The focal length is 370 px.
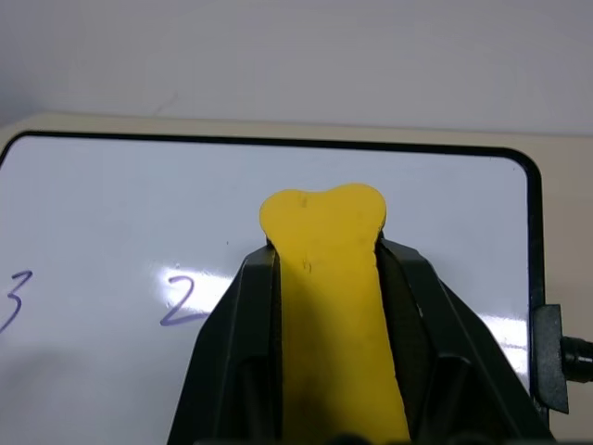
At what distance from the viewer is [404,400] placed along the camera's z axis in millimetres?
76

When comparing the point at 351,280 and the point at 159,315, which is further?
the point at 159,315

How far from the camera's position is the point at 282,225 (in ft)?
0.331

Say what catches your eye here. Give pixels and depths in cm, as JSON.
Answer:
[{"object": "eraser", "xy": [324, 279], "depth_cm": 9.2}]

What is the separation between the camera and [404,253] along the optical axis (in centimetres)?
9.0

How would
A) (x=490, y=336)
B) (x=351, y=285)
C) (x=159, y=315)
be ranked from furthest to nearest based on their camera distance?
(x=159, y=315), (x=351, y=285), (x=490, y=336)

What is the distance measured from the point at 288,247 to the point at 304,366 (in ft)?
0.098

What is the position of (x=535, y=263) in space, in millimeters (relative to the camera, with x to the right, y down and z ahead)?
(86, 15, 128)

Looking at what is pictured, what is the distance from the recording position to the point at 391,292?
85 millimetres

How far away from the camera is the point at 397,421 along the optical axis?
0.077 metres

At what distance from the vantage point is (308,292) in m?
0.090

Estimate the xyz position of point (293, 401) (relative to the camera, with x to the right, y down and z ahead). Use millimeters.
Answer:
(0, 40, 81)

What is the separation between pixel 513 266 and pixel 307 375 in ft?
0.298

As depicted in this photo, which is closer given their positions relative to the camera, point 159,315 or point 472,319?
point 472,319

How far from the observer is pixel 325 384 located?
82 millimetres

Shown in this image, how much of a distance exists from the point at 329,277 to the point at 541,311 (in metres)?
0.077

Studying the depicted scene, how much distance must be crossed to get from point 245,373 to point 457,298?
0.145 ft

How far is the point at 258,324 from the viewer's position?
66 mm
